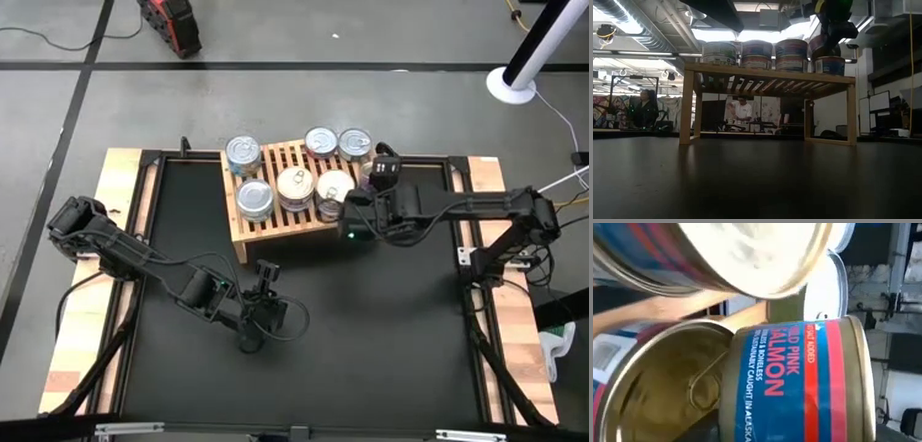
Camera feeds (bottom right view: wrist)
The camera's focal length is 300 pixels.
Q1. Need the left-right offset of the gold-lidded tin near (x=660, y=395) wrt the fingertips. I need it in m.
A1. Best guess: 0.047 meters left.

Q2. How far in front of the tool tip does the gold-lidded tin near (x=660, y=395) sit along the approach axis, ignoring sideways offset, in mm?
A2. The gold-lidded tin near (x=660, y=395) is 10 millimeters ahead.

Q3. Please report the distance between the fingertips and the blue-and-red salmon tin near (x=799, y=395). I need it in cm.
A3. 2.8 centimeters in a straight line.

